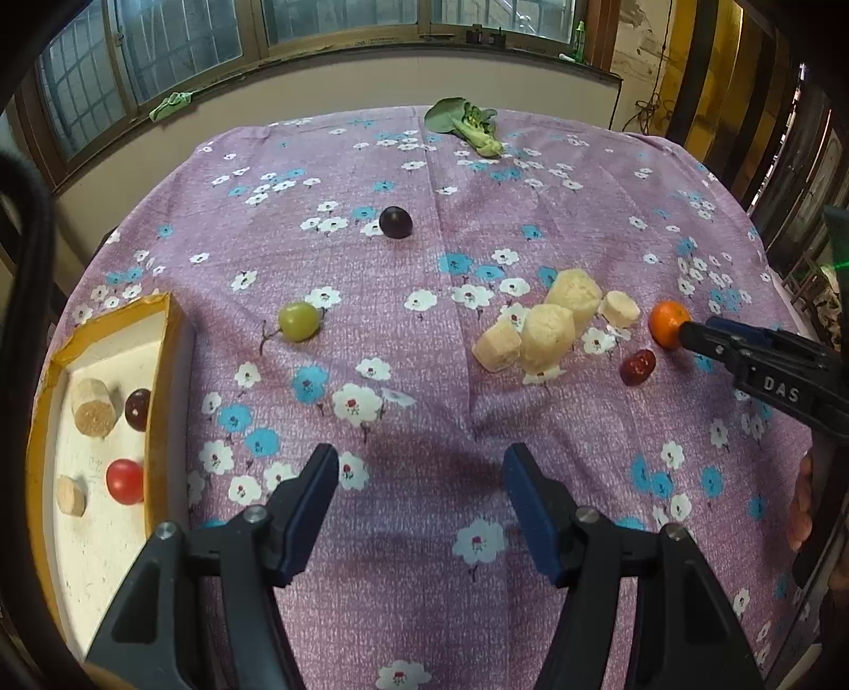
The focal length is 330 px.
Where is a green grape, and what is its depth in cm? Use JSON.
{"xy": [299, 319], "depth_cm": 18.8}
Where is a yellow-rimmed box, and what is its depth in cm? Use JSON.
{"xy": [143, 343], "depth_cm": 19.4}
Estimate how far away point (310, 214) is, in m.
0.273
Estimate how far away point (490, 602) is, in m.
0.121
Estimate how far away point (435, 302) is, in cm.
21.0
